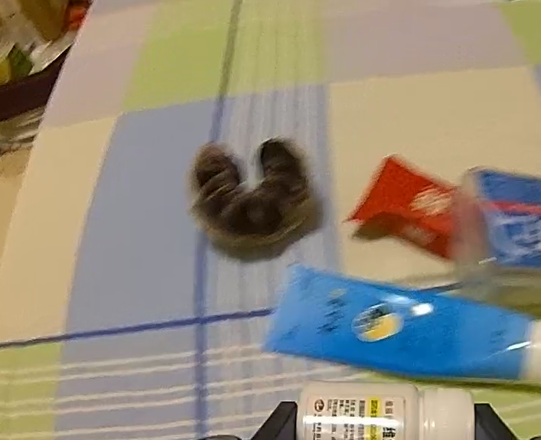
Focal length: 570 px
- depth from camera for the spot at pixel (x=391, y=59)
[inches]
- 15.2 inches.
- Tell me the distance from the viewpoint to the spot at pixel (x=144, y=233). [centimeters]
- 31.3 centimeters.
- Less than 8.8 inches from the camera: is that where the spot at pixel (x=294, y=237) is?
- Nope.
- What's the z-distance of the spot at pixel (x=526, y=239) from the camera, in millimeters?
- 220 millimeters.
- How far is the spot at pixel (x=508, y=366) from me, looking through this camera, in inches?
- 8.3 inches.
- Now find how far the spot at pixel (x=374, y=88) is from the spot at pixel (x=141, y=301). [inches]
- 8.0 inches.
